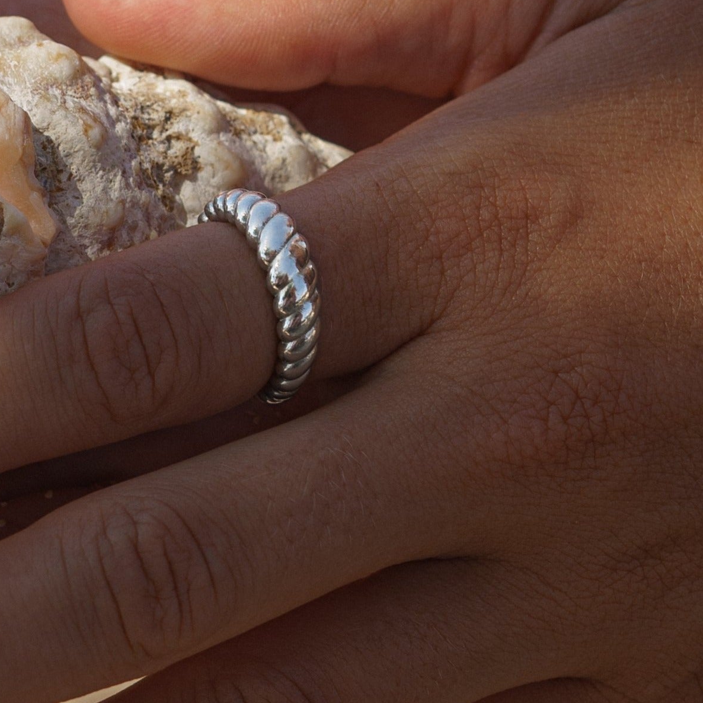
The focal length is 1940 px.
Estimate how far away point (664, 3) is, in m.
0.229
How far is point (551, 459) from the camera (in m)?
0.207
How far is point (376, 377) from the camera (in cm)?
21.0
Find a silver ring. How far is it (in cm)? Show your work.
Location: (281, 283)
Edge pixels: (251, 191), (303, 382)
Span in the image = sqrt((303 - 251)^2 + (382 - 191)^2) = 198 px
True span ≈ 2.1 cm
Depth = focal length * true span / span in the image = 1940 * 2.1 / 198 = 20.6 cm
